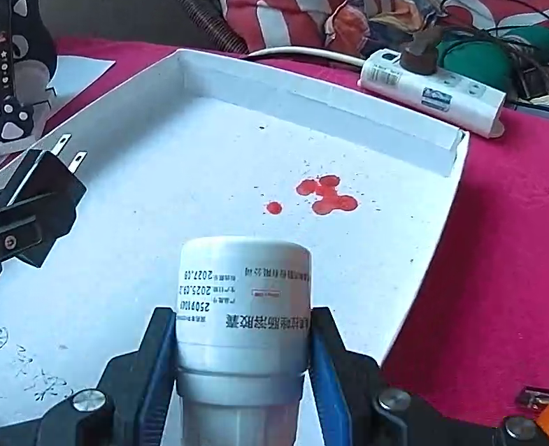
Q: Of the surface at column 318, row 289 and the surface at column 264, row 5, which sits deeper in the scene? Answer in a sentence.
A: The farther one is the surface at column 264, row 5.
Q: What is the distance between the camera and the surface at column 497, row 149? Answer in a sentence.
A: It's about 0.313 metres away.
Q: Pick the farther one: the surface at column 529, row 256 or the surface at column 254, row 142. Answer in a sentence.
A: The surface at column 254, row 142 lies farther out.
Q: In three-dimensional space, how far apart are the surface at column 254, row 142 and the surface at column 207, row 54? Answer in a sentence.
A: I get 0.093 metres.
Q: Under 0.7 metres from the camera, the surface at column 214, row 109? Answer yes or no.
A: yes
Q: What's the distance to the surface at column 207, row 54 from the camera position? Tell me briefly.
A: Roughly 0.341 metres from the viewpoint.
